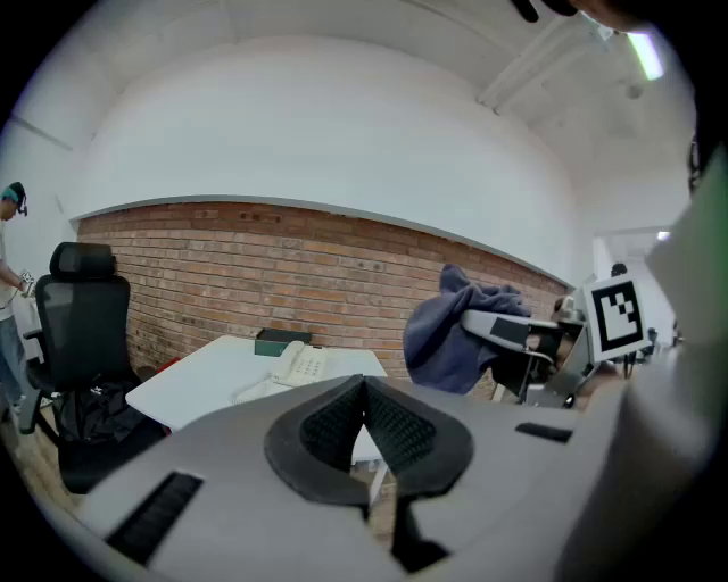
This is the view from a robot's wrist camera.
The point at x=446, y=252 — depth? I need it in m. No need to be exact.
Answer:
0.98 m
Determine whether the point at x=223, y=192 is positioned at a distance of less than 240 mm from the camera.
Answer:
No
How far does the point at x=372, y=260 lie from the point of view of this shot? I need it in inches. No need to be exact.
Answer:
35 in
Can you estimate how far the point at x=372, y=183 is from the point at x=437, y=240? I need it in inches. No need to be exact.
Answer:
20 in
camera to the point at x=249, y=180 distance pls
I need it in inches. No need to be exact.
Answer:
24 in
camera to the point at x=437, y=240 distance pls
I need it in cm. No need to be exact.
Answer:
96 cm
